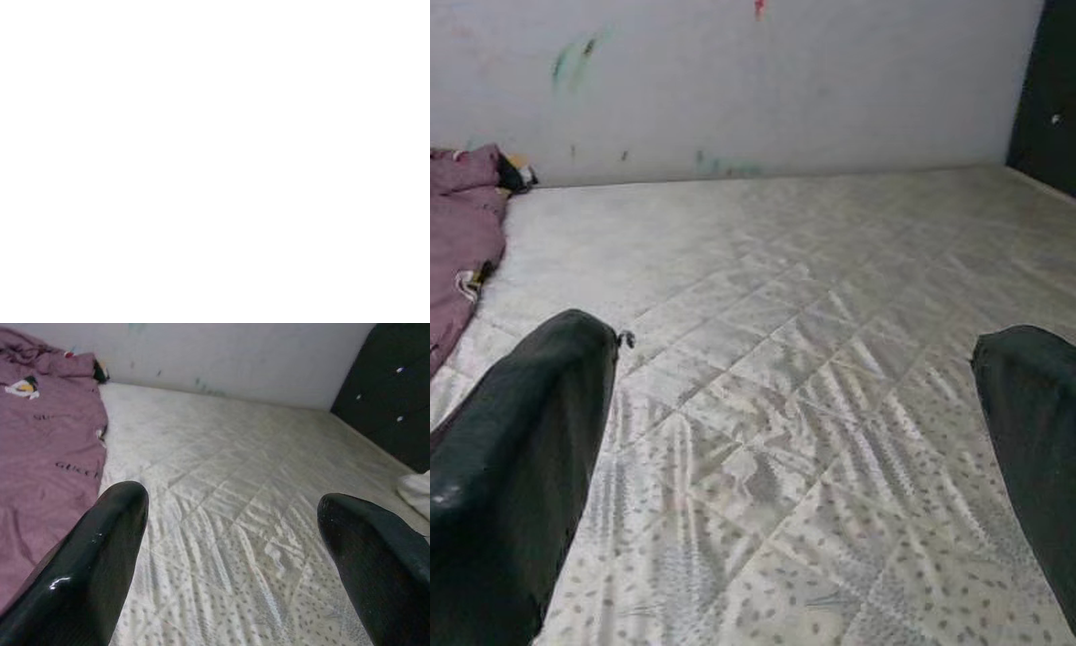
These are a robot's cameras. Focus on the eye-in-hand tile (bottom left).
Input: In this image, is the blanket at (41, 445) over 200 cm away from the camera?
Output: no
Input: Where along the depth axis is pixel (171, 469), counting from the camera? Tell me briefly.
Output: Looks like 76.2 cm.
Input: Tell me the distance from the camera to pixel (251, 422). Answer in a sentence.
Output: Pixel (251, 422) sits about 118.6 cm away.
